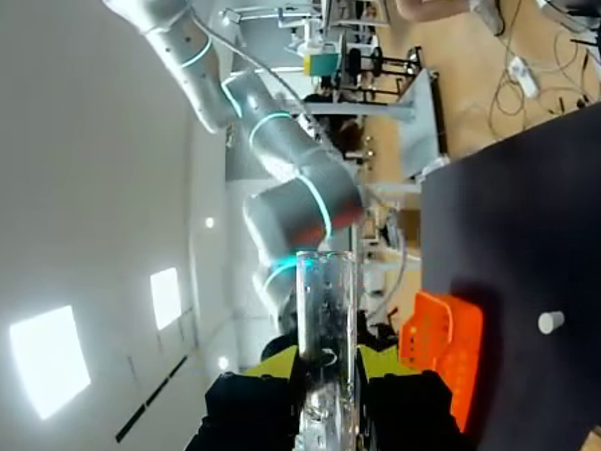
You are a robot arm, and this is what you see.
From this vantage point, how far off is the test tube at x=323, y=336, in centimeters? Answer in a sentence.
Along the camera's viewing axis, the test tube at x=323, y=336 is 9.8cm out.

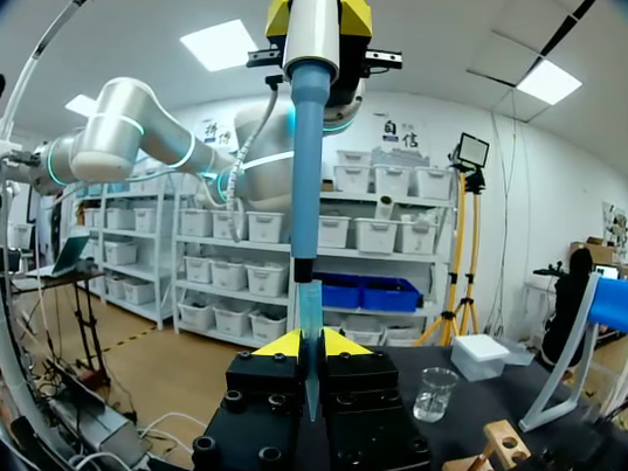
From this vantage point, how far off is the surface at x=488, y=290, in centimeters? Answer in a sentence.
Along the camera's viewing axis, the surface at x=488, y=290 is 204.1cm out.

